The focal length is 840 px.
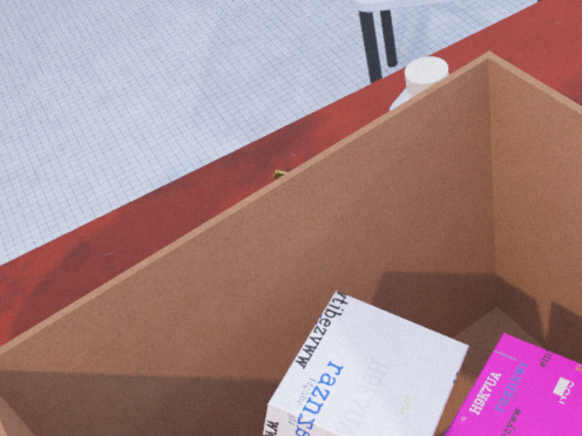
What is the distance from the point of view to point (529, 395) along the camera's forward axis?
15.92 inches

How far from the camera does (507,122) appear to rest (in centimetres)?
45.6

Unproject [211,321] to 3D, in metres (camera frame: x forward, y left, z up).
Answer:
(0.435, 0.041, -0.054)

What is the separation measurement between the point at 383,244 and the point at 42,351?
19.7 cm

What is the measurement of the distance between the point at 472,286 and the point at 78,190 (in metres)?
1.732

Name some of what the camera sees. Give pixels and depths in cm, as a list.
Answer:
- box (366,394): 38.8 cm

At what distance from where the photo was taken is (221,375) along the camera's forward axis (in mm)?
464

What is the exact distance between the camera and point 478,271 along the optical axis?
553 mm

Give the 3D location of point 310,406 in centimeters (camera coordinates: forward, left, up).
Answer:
(37.9, -0.9, -8.5)

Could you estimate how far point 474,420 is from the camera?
0.400 meters

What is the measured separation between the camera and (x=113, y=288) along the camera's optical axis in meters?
0.384

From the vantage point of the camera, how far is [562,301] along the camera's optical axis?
50.9 centimetres

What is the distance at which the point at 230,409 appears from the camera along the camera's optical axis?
1.598ft
